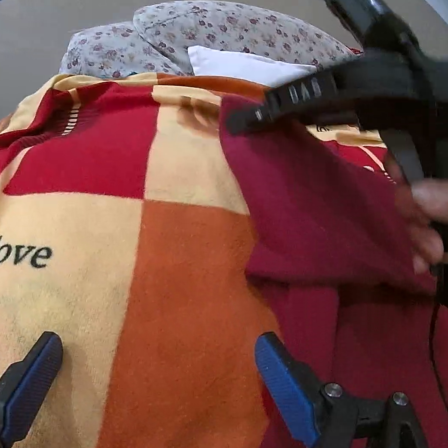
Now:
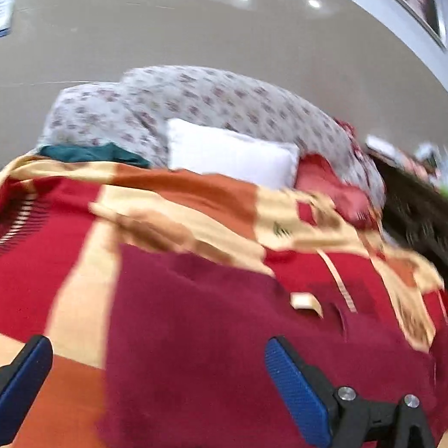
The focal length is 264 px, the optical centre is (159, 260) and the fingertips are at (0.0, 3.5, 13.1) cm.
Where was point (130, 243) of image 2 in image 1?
[200, 119]
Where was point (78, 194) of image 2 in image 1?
[131, 92]
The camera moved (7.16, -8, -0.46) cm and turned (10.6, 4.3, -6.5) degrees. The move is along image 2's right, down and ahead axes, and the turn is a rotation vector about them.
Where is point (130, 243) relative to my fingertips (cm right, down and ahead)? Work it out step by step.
Same point in image 1: (200, 119)
Lens distortion: too large to triangulate
Estimated depth ≈ 28.9 cm
Right of the camera = (x - centre x) * depth / focal length = (130 - 159) * 28.9 / 264 = -3.2 cm
Down from the camera = (y - centre y) * depth / focal length = (243 - 260) * 28.9 / 264 = -1.9 cm
From the fingertips = (right, down, depth) - fingertips = (-3.2, -1.9, 28.9) - (0.0, 3.5, 13.1) = (-3.2, -5.4, 15.8) cm
Between the fingers? no
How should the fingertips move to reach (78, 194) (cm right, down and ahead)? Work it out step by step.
Same point in image 1: (131, 92)
Lens distortion: too large to triangulate
Estimated depth ≈ 34.0 cm
Right of the camera ≈ -11.0 cm
Down from the camera ≈ -8.9 cm
From the fingertips = (right, down, depth) - fingertips = (-11.0, -8.9, 34.0) - (0.0, 3.5, 13.1) = (-11.0, -12.4, 20.9) cm
Between the fingers? no
